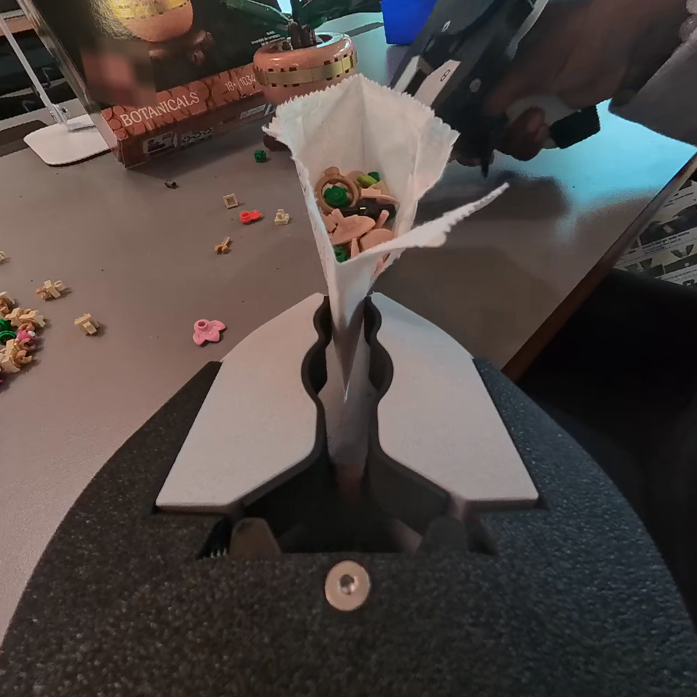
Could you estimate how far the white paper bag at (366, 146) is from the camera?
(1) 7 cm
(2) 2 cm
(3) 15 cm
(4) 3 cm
3
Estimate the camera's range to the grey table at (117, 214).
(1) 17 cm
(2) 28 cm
2
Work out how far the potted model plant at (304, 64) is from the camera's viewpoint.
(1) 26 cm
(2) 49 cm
1
